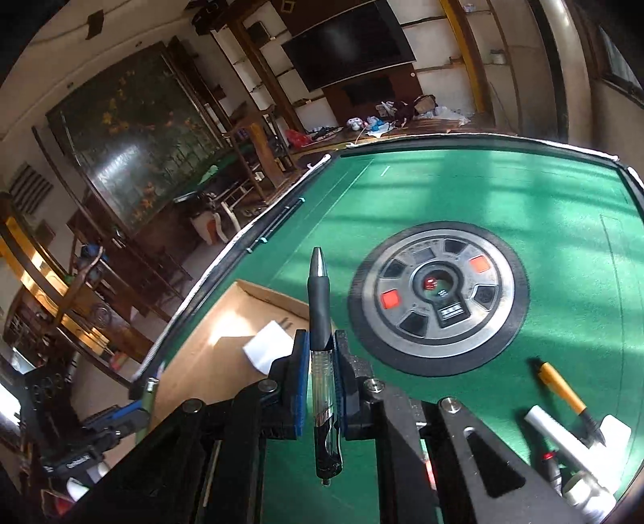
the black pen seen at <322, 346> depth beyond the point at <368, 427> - 5.6 centimeters.
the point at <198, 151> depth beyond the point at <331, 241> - 233.8 centimeters.
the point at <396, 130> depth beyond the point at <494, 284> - 155.3 centimeters.
